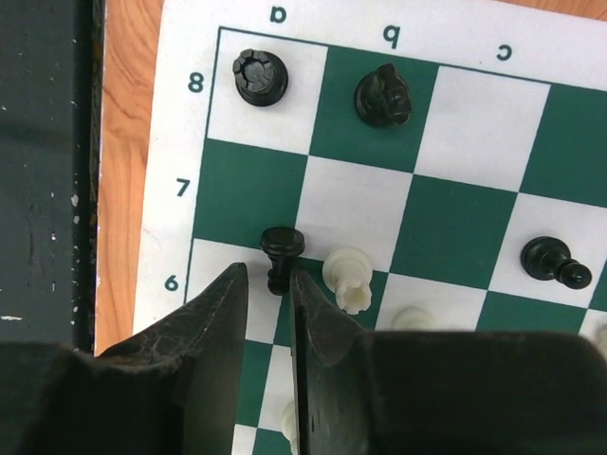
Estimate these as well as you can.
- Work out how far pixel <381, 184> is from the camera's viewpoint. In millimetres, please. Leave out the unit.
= 145
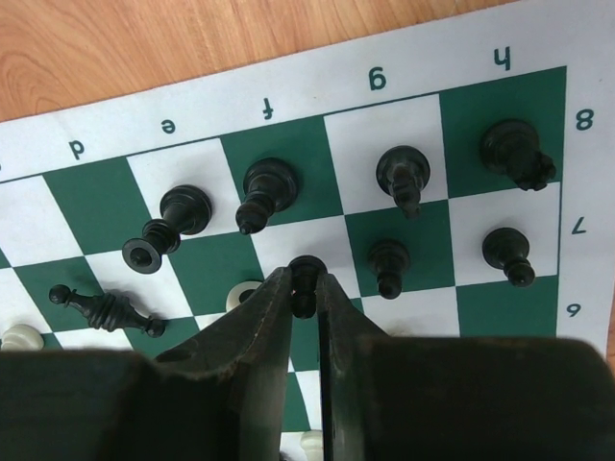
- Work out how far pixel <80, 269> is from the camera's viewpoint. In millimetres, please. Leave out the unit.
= 178
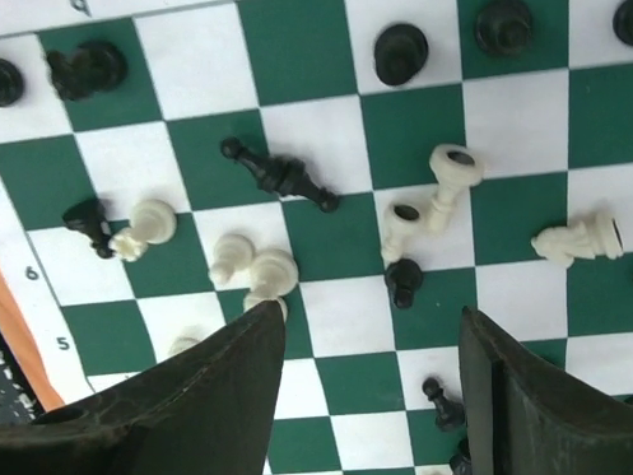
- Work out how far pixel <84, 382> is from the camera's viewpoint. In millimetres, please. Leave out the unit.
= 275
